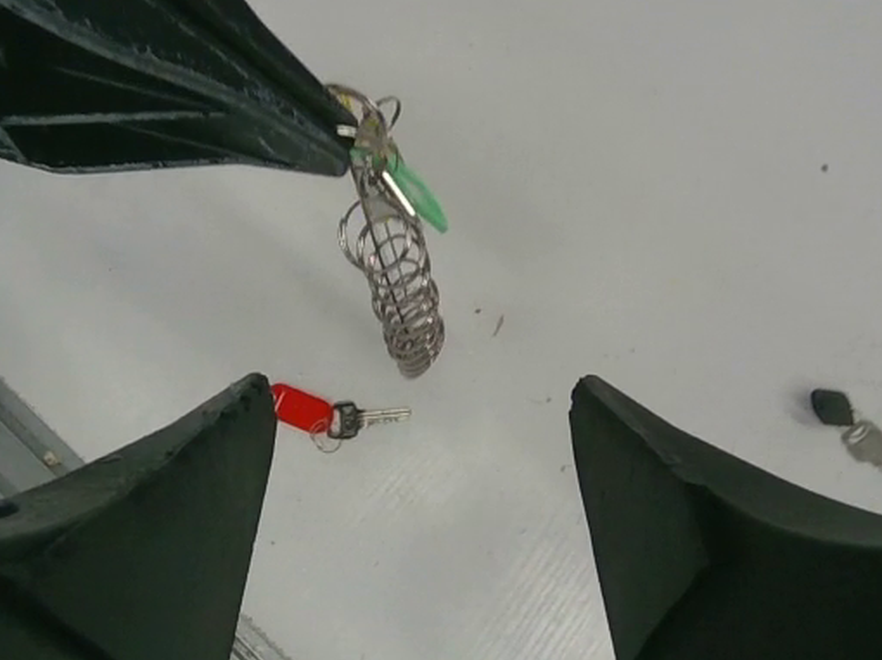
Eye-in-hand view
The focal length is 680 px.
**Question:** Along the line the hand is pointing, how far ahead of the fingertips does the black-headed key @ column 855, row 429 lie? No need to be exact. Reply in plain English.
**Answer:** Approximately 12 centimeters.

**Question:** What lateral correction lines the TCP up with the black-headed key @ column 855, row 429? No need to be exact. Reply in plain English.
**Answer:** 26 centimeters to the right or so.

